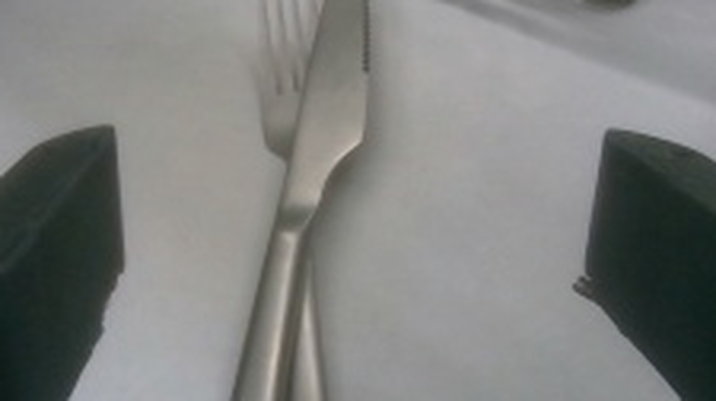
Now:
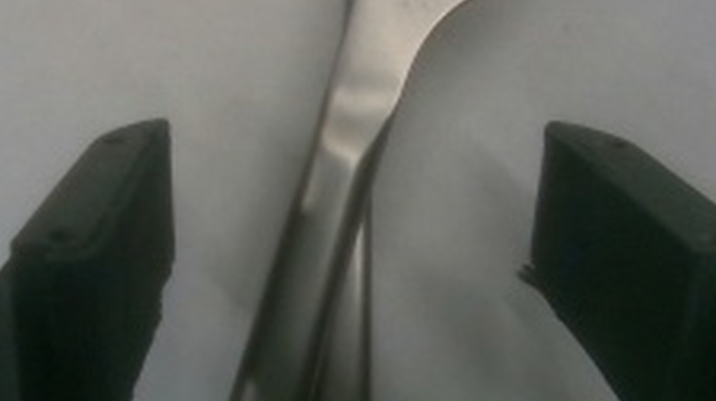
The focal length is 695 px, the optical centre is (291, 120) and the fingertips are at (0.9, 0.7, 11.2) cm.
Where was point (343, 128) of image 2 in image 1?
[287, 222]
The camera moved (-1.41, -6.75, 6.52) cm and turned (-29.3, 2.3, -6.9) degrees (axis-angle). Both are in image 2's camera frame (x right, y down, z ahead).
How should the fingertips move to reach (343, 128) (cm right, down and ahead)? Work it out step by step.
Same point in image 1: (287, 222)
Lens distortion: small
Corrected for the turn = (287, 222) rotated by (29.3, -2.3, 6.9) degrees = (267, -148)
Disparity in y = -148 − 128 = -276 px
Pixels from centre = -148 − 120 = -268 px
Depth = (focal length × move down − pixels from centre × move ahead) ÷ disparity = (695 × (-6.75) − (-268) × 6.52) ÷ (-276) = (-4691.25 − (-1747.36)) ÷ (-276) = -2943.89 ÷ (-276) = 10.7 cm
Right of the camera = (x − centre x) × depth ÷ focal length = (343 − 291) × 10.7 ÷ 695 = 0.8 cm
Down from the camera = (y − centre y) × depth ÷ focal length = (128 − 120) × 10.7 ÷ 695 = 0.1 cm
Offset = (right, down, depth) − fingertips = (0.8, 0.1, 10.7) − (0.9, 0.7, 11.2) = (-0.1, -0.6, -0.5) cm
If I closed now, would that point be between the fingertips? yes
